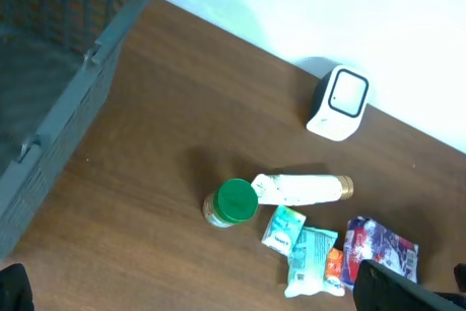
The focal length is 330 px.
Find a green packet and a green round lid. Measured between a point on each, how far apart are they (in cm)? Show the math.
Green packet: at (287, 220), depth ≈ 57.8 cm
Green round lid: at (236, 198), depth ≈ 50.4 cm
Gap across the image ≈ 11.0 cm
Depth gap = 57.8 − 50.4 = 7.4 cm
Distance = √(gap across the image² + depth gap²) = √(11.0² + 7.4²) = 13.3 cm
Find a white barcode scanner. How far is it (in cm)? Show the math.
Location: (341, 91)
Edge pixels: (326, 138), (351, 68)
Span in the image = √((351 − 326)² + (138 − 68)²) = 74 px
Real span ≈ 14.4 cm
Distance from the camera = focal length × real span / span in the image = 330 × 14.4 / 74 = 64.2 cm
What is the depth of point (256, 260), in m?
0.57
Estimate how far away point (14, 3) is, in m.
0.50
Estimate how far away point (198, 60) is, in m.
0.67
